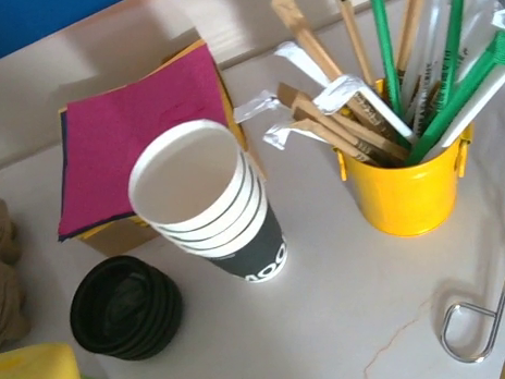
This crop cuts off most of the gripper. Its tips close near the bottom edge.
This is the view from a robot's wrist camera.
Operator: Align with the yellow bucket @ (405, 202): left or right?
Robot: right
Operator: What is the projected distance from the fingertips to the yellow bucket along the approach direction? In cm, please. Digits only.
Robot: 24.0
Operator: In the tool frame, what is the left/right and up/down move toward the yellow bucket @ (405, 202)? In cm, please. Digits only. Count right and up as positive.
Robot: 9.4, -7.3
